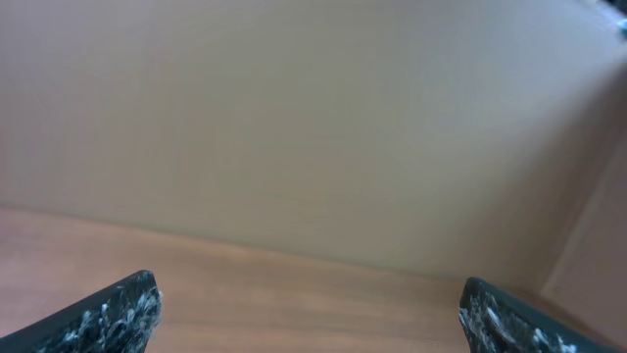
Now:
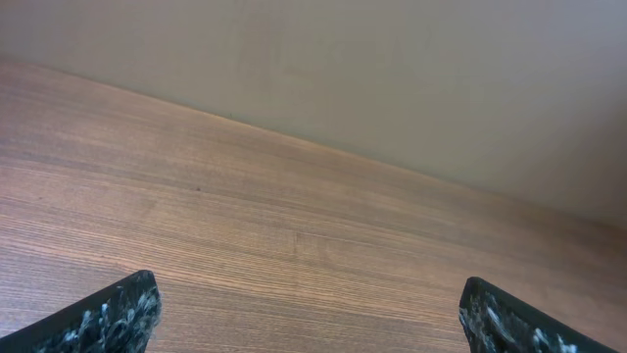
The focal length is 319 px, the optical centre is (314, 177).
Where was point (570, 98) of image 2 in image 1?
[460, 187]
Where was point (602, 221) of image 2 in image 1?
[515, 286]
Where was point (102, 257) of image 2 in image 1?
out of view
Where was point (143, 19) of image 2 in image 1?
[68, 147]
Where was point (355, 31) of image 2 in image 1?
[274, 147]
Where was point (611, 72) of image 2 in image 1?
[484, 165]
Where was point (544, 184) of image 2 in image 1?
[459, 261]
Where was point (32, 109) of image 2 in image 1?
out of view
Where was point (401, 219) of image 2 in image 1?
[331, 318]
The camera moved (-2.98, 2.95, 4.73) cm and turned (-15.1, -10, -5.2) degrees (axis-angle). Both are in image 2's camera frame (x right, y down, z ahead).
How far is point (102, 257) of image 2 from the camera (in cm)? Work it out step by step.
Match in image 1: out of view, so can't triangulate
Depth: about 27.2 cm
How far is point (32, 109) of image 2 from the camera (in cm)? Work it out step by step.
Match in image 1: out of view, so can't triangulate
Depth: about 41.9 cm
